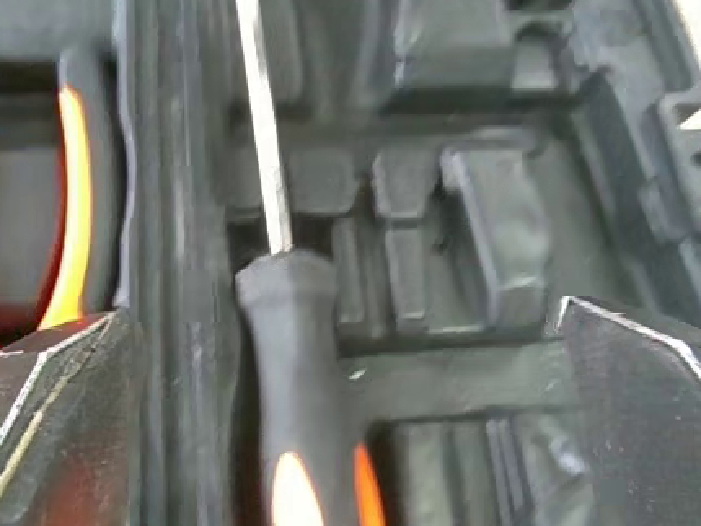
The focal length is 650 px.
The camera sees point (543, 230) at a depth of 170 millimeters.
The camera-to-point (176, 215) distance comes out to 150 millimeters.
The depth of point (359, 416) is 156 millimeters.
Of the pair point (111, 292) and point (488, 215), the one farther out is point (488, 215).
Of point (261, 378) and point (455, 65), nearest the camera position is point (261, 378).
